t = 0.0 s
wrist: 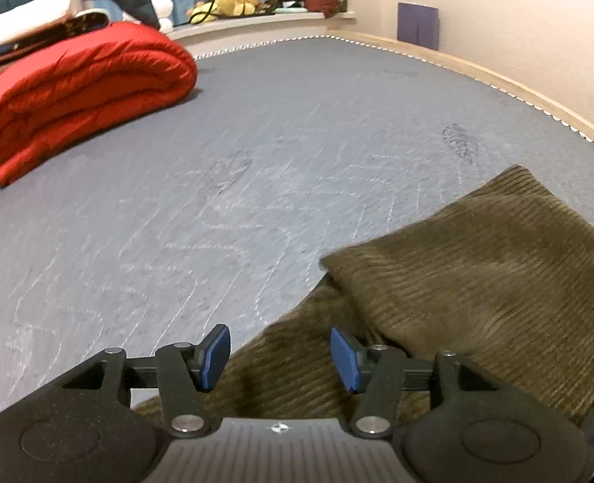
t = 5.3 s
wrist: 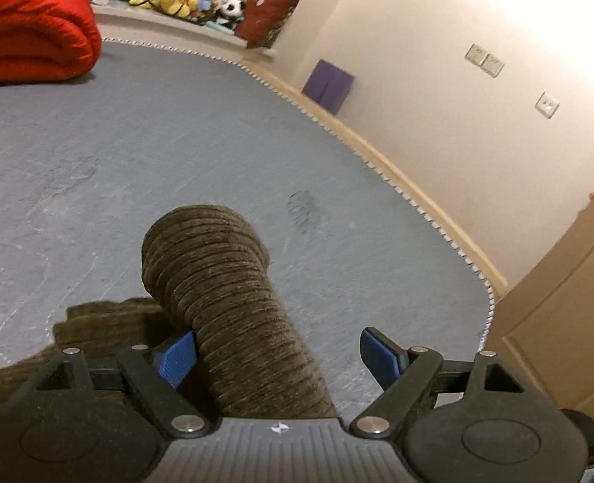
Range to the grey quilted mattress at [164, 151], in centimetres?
49.3

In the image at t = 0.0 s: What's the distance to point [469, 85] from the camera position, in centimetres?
77.0

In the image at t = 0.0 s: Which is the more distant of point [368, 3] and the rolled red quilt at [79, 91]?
point [368, 3]

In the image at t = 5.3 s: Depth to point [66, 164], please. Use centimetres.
34.6

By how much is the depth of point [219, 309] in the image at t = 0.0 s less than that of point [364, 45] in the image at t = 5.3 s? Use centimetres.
111.6

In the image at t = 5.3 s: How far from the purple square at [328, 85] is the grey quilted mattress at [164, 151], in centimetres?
112.0

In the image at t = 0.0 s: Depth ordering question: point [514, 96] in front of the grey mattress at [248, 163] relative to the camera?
No

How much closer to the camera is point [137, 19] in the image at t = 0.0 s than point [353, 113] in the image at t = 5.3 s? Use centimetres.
85.6

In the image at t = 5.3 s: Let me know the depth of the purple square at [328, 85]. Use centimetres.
136.8

